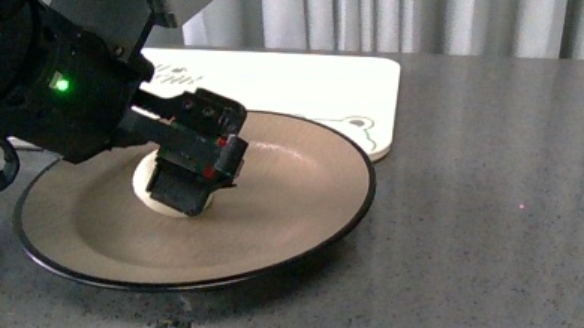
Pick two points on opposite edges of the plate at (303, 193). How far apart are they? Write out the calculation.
True size ≈ 21.1 cm
Edge pixels: (27, 252), (370, 165)
Size in pixels = √((370 − 27)² + (252 − 165)²) = 354 px
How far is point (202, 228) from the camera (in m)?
0.385
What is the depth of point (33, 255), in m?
0.313
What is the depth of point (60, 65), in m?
0.267
